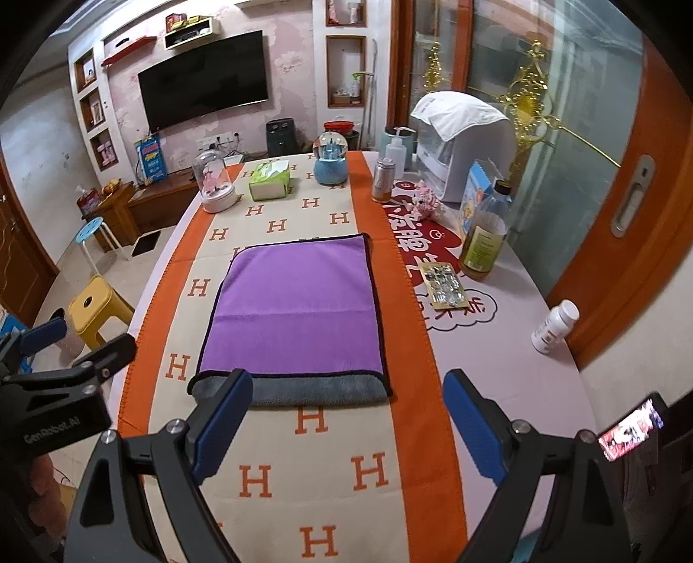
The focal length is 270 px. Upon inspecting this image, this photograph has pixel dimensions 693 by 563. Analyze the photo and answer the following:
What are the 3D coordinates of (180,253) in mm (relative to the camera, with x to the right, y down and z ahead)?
(-408, -108, 547)

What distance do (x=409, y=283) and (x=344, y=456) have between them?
0.316m

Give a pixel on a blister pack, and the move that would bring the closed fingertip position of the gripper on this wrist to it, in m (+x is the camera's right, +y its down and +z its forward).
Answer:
(446,288), offset (0.181, -0.053, 0.335)

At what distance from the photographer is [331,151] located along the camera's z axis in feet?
2.162

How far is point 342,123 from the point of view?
1.605 meters

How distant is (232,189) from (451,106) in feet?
2.037

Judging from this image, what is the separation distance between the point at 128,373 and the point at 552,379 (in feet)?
2.504

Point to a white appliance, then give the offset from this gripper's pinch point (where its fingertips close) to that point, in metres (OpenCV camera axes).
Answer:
(468, 147), offset (0.289, -0.397, 0.387)

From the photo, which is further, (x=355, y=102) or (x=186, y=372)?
(x=355, y=102)

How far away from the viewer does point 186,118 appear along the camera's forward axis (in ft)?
4.938

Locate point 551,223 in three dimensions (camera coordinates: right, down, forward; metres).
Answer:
(0.570, -0.207, 0.559)

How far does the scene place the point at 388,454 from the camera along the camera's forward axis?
295 millimetres

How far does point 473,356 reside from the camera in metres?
0.385

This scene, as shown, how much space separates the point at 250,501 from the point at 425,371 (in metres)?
0.310

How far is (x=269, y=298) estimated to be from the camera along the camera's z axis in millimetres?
453

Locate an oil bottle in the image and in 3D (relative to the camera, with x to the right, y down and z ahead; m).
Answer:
[485, 234], at (0.241, -0.110, 0.409)

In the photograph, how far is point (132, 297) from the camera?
1.437 meters

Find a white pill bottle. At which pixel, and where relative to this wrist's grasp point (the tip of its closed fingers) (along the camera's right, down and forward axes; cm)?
[555, 327], offset (33.8, 1.3, 20.4)

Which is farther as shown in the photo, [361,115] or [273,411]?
[361,115]

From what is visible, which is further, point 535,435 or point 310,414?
point 310,414

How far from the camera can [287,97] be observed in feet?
5.283
